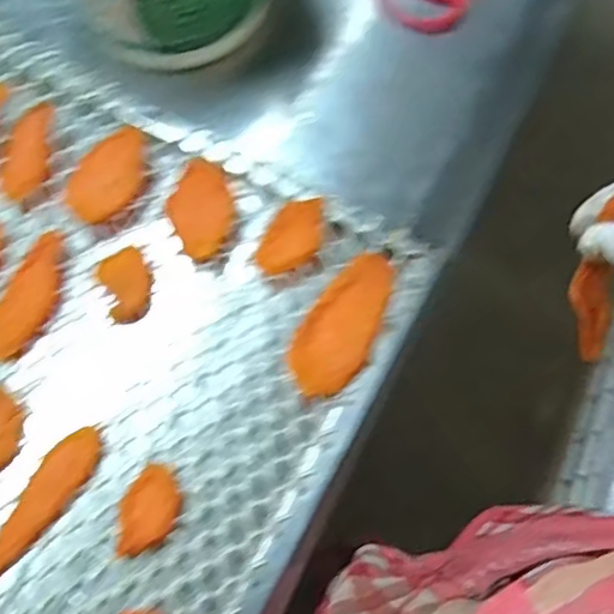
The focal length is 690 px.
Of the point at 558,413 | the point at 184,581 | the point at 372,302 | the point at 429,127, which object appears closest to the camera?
the point at 184,581

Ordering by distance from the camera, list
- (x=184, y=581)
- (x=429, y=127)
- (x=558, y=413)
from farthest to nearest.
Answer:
(x=558, y=413) → (x=429, y=127) → (x=184, y=581)

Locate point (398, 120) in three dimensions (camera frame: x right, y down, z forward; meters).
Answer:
(0.077, -0.157, 0.582)

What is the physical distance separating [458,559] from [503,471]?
888mm

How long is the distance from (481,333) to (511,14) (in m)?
0.71

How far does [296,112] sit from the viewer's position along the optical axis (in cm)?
58.6

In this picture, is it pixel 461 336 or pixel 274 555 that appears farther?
pixel 461 336

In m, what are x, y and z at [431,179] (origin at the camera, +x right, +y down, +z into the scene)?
(0.100, -0.103, 0.553)

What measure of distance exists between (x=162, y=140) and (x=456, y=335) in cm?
80.3

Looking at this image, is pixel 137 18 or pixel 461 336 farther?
pixel 461 336

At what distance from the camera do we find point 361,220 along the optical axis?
0.54m

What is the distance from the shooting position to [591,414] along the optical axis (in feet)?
3.87

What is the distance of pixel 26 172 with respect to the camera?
1.794 ft

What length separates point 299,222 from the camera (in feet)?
1.75

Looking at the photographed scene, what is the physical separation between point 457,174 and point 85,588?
41.3 centimetres

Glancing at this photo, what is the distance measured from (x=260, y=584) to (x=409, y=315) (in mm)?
216

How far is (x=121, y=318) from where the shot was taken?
514 mm

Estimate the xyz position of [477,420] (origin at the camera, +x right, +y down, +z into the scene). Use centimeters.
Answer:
(31.2, 20.7, 124.5)

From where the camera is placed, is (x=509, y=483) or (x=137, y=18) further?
(x=509, y=483)

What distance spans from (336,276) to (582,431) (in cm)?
84.7

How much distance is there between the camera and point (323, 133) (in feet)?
1.89

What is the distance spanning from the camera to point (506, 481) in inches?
49.16

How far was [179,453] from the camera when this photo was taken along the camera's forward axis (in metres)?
0.50
